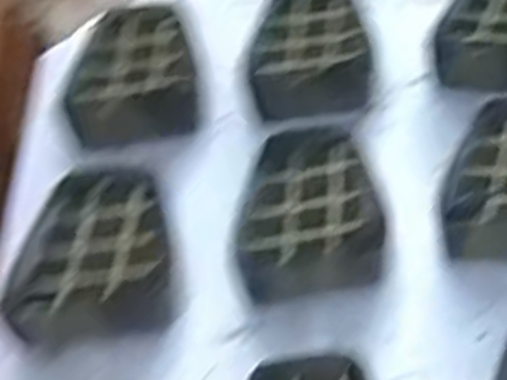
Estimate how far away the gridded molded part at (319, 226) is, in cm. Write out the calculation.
Edge pixels: (309, 128), (309, 295)
Physical size ≈ 9.3 cm
Size in the image = 295 - 128 = 167 px
Focal length ≈ 950 px
Depth = focal length × physical size / size in the image = 950 × 9.3 / 167 = 52.9 cm
